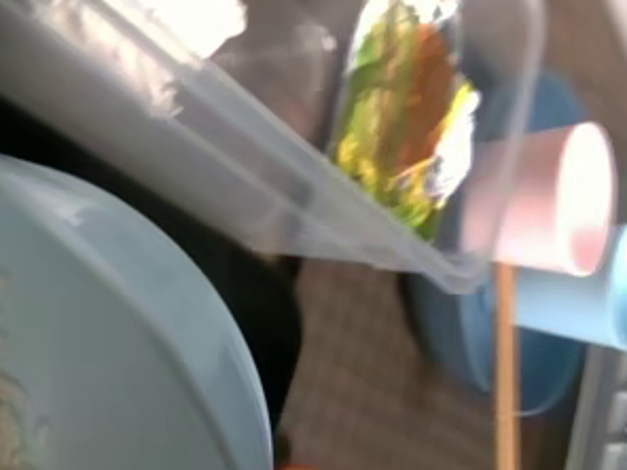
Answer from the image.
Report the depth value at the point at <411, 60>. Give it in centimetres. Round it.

About 22 cm.

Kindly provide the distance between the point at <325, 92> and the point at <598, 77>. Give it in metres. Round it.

About 0.39 m.

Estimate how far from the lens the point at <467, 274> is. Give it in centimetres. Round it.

About 25 cm.

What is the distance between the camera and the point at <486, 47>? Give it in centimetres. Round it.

About 29 cm.

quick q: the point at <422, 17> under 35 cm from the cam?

Yes.

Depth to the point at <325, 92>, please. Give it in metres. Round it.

About 0.33 m.

